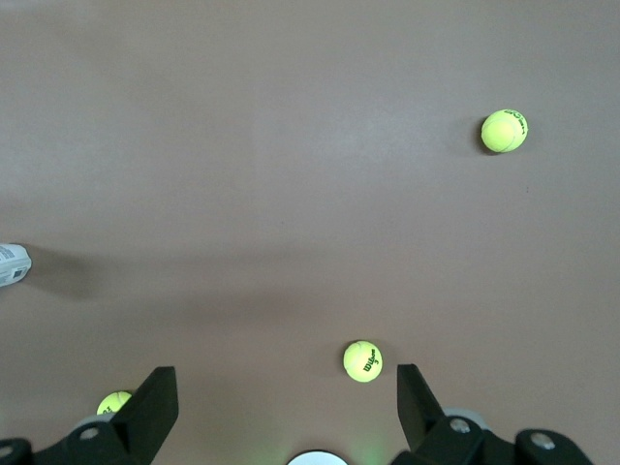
1. Estimate how far from the lens point (102, 139) is. Give it in inches. Return JSON.
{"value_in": 25.8}
2. How much distance separates the camera from point (298, 94)? Give it in inches. Return JSON.
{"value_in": 25.0}
3. How far from the camera would you say point (135, 75) is? Give it in inches. Return JSON.
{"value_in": 25.1}
4. Depth to point (239, 420), please. Give it in inches. Return JSON.
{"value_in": 28.4}
